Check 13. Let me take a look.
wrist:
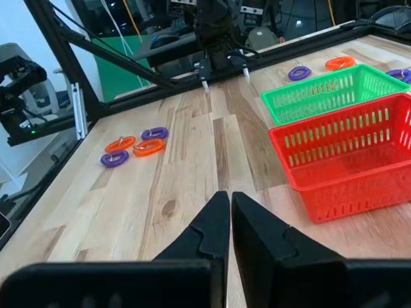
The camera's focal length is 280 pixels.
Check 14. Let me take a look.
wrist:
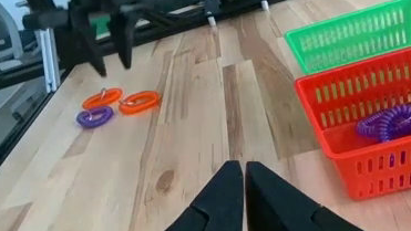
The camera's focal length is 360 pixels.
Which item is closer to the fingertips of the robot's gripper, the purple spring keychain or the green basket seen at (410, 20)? purple spring keychain
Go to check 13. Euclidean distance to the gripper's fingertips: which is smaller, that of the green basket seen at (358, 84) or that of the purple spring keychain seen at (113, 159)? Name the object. green basket
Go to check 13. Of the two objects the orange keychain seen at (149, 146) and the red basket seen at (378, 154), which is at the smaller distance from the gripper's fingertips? red basket
